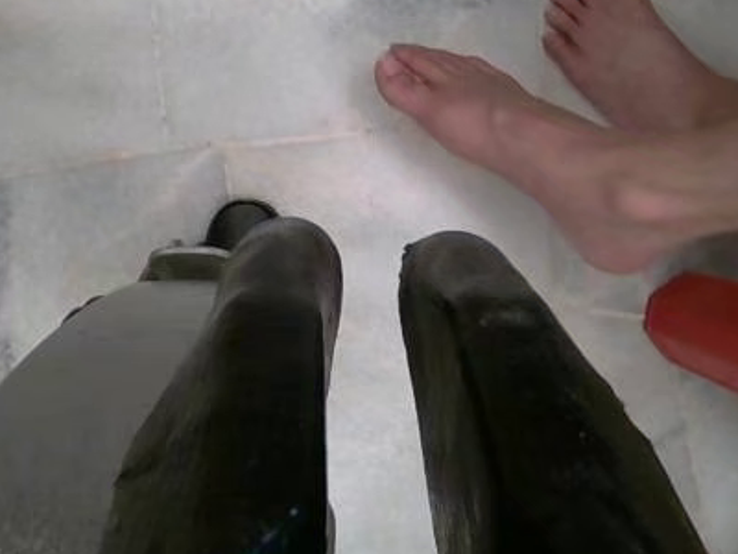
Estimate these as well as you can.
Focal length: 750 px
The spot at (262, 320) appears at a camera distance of 7.0 cm.
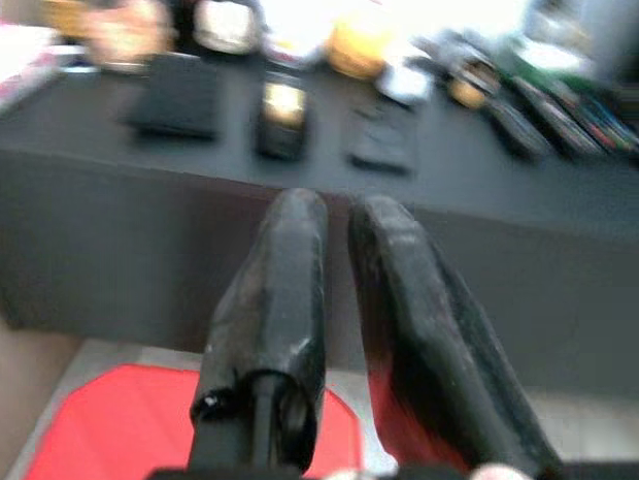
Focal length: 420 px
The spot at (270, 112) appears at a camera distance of 41.6 cm.
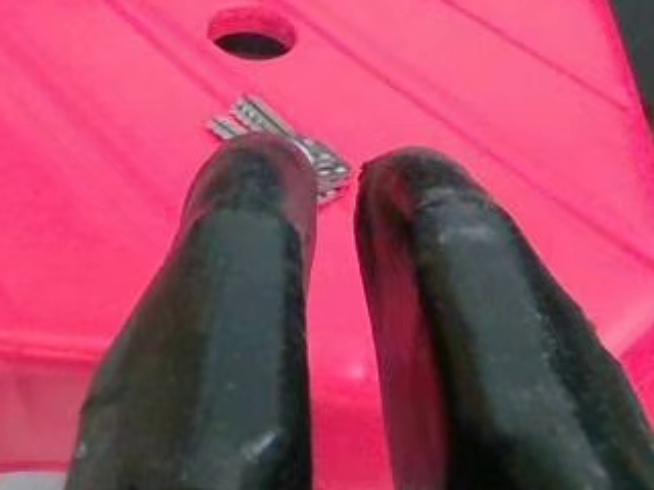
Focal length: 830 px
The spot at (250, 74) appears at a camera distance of 26.0 cm.
